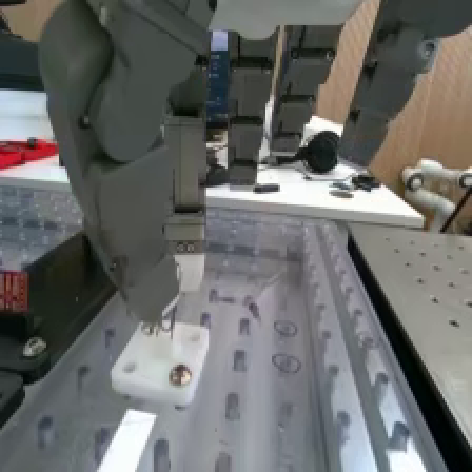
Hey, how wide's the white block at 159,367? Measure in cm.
Roughly 4.0 cm.

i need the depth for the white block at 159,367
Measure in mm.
Roughly 135 mm.

